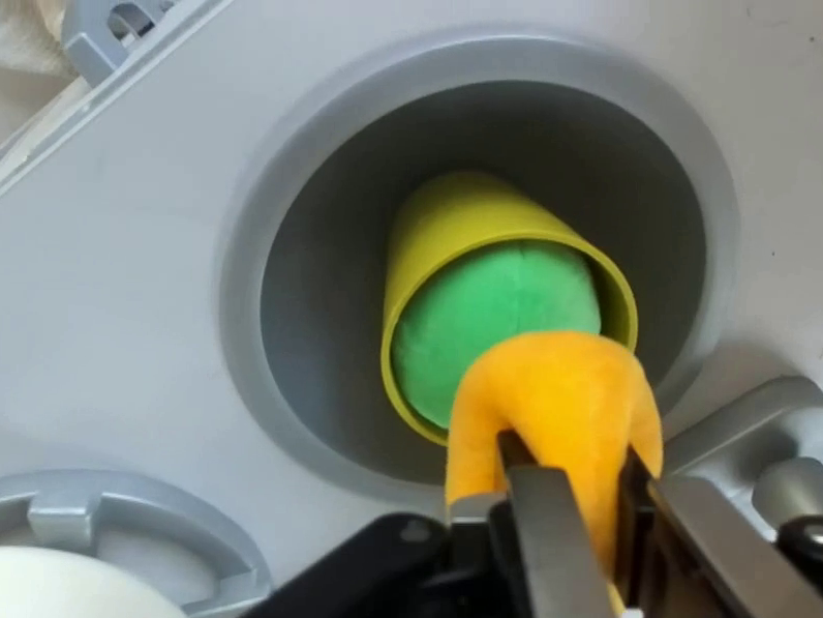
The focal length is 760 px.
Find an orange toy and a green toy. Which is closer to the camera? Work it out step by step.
Orange toy: pixel (554, 386), depth ~ 15.4 cm
Green toy: pixel (513, 291), depth ~ 20.1 cm
Depths: 15.4 < 20.1
Closer: orange toy
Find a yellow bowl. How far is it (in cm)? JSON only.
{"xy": [467, 213], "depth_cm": 20.6}
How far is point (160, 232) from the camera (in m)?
0.21
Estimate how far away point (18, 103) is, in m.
0.58
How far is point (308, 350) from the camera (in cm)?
23.8
